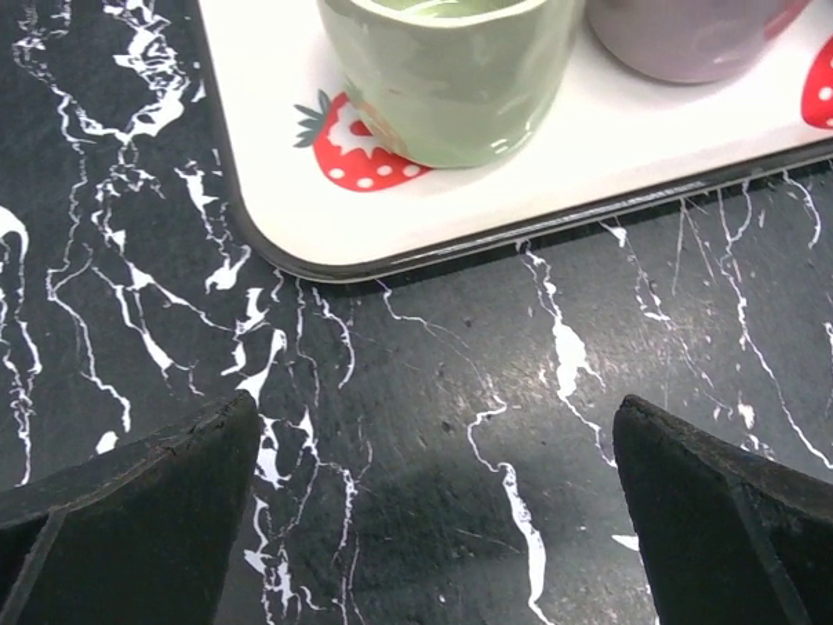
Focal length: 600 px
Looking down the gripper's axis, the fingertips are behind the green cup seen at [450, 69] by 0.08 m.
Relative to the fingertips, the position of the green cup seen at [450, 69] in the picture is higher.
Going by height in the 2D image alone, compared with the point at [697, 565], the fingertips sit higher.
